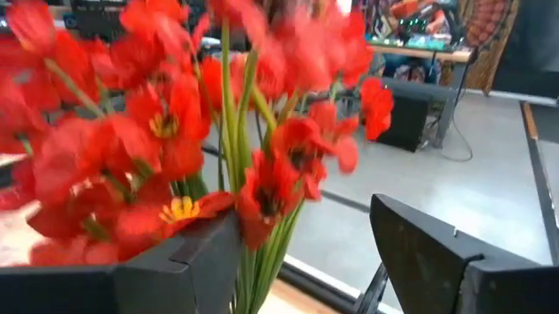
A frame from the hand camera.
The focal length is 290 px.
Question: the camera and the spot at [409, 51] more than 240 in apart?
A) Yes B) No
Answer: B

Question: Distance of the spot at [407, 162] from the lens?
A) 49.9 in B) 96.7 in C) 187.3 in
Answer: B

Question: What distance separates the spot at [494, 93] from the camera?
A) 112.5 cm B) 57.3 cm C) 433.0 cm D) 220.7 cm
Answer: C

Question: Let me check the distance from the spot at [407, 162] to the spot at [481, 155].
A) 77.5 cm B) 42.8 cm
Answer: A

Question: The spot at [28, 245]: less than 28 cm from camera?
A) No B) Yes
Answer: A

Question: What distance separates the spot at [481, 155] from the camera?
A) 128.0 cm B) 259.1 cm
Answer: B

